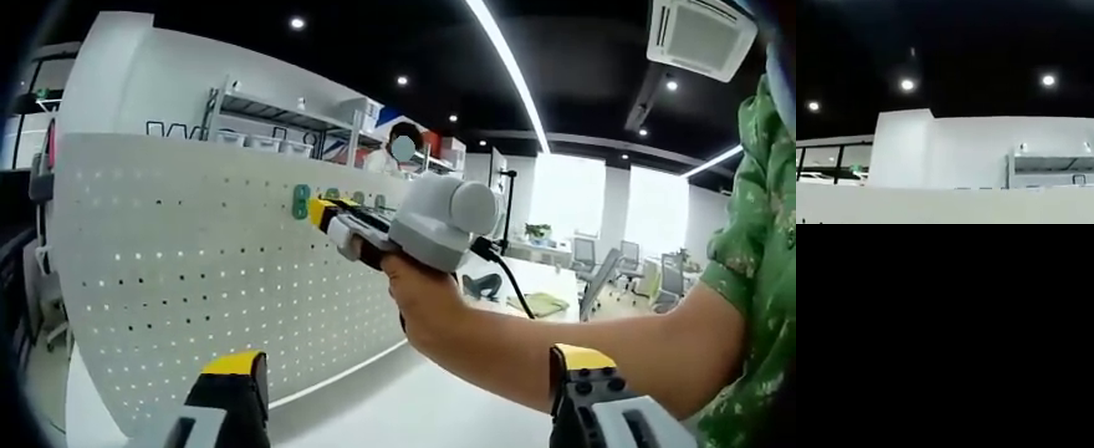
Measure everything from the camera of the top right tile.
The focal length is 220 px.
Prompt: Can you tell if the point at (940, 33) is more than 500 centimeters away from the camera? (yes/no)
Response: no

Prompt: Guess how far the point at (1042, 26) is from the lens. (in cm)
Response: 210.4

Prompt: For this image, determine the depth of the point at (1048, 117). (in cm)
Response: 286.9

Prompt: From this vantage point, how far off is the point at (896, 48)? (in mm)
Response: 2574

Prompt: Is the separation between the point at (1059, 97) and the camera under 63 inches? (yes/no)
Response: no

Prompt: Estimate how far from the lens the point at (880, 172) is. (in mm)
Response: 2561

